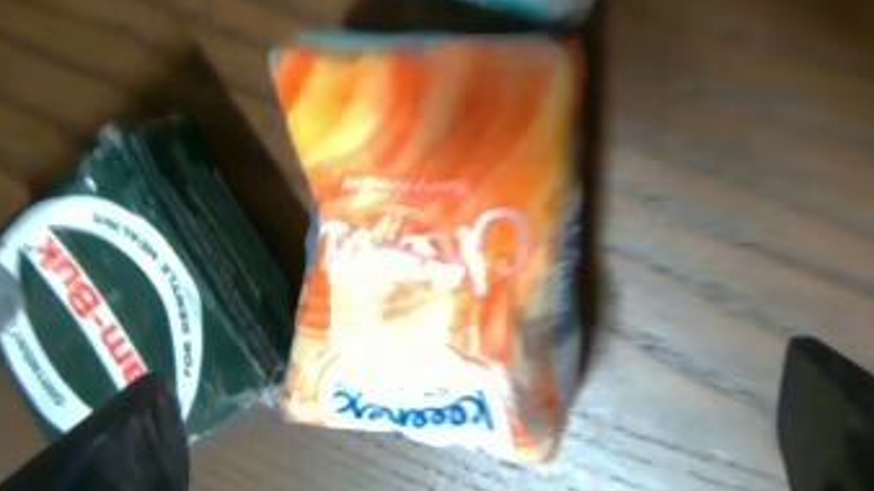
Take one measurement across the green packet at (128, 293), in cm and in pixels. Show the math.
Real span ≈ 5.8 cm
Endpoints: (63, 184), (210, 430)
Apparent span = √((210 − 63)² + (430 − 184)²) = 287 px
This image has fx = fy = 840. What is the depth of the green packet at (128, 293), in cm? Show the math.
Depth = focal length × real span ÷ apparent span = 840 × 5.8 ÷ 287 = 17.0 cm
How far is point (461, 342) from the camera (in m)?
0.136
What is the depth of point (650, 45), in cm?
15.2
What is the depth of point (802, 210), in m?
0.146
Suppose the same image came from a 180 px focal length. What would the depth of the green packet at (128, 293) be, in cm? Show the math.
Depth = focal length × real span ÷ apparent span = 180 × 5.8 ÷ 287 = 3.6 cm
